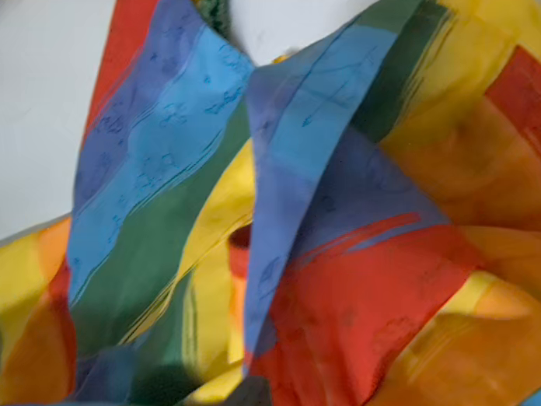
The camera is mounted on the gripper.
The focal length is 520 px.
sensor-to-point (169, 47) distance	38.7 centimeters
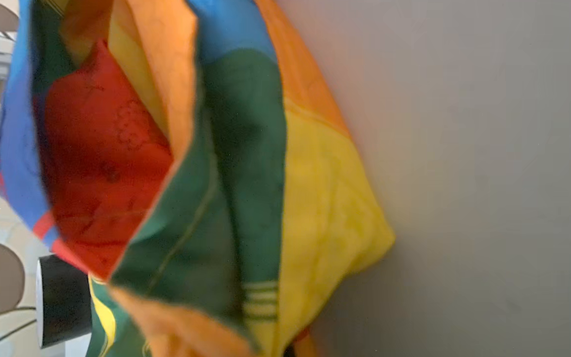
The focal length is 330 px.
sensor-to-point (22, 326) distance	54.8 centimeters
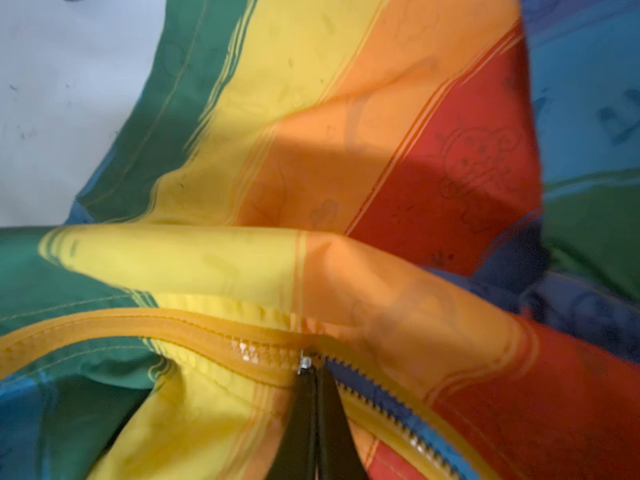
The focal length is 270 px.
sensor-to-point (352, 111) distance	12.6 centimeters
